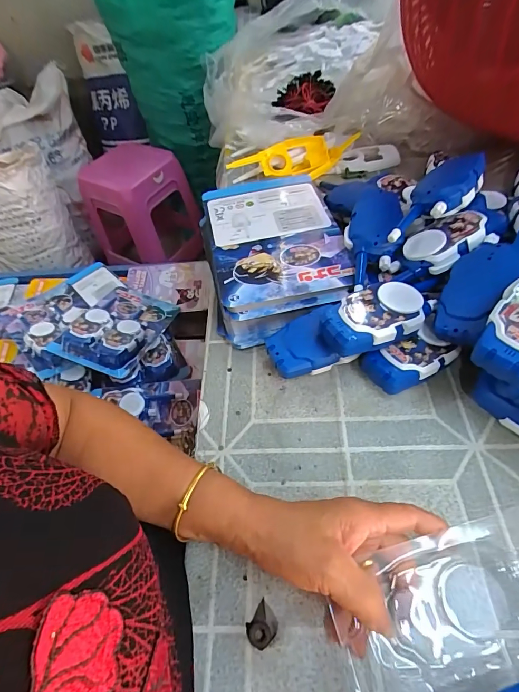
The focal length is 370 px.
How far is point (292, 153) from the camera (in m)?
0.595
